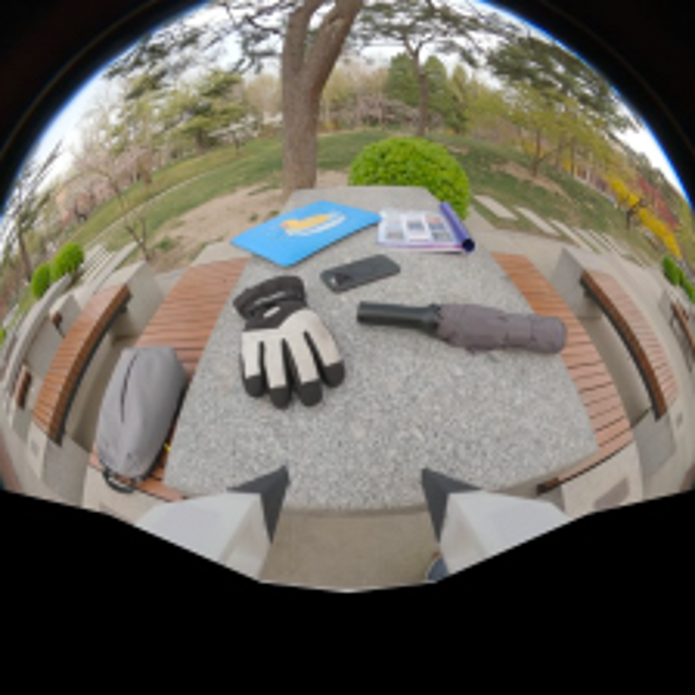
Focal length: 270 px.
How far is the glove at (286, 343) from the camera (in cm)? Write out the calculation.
Physical size ≈ 12.0 cm
Endpoints: (242, 358), (328, 330)
Size in the image = √((328 − 242)² + (358 − 330)²) = 90 px
Distance = focal length × physical size ÷ size in the image = 270 × 12.0 ÷ 90 = 36.0 cm
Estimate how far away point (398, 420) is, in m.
0.305
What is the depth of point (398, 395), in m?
0.329
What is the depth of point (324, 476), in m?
0.263
